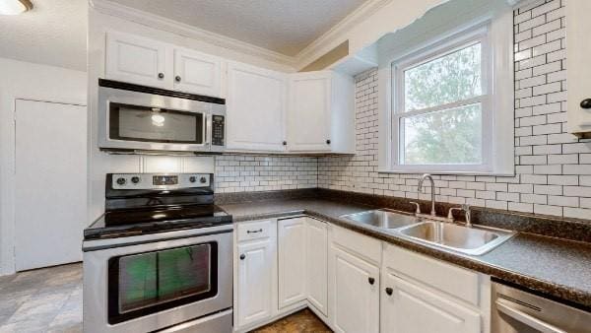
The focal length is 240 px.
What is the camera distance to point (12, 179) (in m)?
2.76

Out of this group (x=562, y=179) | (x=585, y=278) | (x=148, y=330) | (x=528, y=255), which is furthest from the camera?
(x=148, y=330)

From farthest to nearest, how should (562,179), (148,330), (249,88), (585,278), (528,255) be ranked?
1. (249,88)
2. (148,330)
3. (562,179)
4. (528,255)
5. (585,278)

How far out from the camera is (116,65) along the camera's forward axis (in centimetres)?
167

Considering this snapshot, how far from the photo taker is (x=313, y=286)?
196 cm

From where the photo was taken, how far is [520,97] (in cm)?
134

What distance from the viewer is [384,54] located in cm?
211

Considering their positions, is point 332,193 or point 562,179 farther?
point 332,193

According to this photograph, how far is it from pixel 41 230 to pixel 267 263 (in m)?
3.04

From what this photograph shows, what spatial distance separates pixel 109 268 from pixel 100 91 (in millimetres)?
1105

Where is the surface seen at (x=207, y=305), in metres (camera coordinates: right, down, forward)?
(-0.59, 0.93, 1.61)

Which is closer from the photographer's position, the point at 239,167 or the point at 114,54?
the point at 114,54

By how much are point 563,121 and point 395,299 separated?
1.23 meters

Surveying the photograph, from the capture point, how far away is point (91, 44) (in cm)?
176

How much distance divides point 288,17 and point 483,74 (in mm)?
1499

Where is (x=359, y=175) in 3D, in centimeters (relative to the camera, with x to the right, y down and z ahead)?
(63, 9, 238)

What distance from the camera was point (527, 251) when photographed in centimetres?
102

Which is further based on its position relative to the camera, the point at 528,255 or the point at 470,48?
the point at 470,48

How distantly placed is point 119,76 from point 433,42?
2277 mm

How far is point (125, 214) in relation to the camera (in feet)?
5.59

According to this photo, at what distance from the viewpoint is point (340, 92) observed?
92.1 inches

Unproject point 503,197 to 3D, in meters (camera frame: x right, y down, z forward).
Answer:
(1.23, 0.18, 1.41)

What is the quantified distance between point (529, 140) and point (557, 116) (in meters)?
0.15
